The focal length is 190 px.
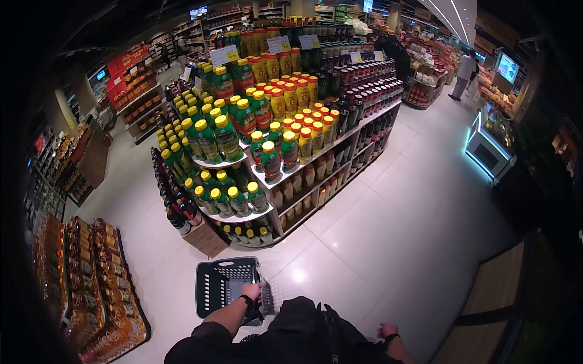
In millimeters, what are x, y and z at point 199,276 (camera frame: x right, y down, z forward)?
(-660, 553, 929)

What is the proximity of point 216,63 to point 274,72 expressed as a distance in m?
0.353

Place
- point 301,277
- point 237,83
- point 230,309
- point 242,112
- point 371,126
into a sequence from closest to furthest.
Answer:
point 230,309 → point 242,112 → point 237,83 → point 301,277 → point 371,126

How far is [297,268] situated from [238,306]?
1.015 metres

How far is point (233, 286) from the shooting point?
125.3 cm

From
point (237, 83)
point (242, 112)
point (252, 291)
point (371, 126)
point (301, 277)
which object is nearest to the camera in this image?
point (252, 291)

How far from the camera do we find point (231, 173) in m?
0.939

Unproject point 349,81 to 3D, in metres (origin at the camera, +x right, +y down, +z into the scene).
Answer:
(0.307, -0.755, 1.150)

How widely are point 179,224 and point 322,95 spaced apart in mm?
1238

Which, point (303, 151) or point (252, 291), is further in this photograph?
point (303, 151)

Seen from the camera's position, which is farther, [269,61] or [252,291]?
[269,61]

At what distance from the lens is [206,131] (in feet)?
2.276

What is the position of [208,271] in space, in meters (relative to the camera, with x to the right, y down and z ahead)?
(-0.664, 0.576, 1.061)

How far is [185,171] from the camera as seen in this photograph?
3.017ft

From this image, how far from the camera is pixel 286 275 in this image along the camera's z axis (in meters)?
1.413

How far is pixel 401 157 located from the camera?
86.30 inches

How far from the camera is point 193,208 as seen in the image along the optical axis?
1006 millimetres

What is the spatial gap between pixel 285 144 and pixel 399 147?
2066mm

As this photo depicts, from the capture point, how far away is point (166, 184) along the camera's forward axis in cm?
106.9

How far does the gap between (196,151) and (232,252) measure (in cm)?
98.0

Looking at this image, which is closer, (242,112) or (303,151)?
(242,112)

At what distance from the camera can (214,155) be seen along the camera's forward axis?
2.655 ft

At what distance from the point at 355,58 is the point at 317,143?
2.803 ft
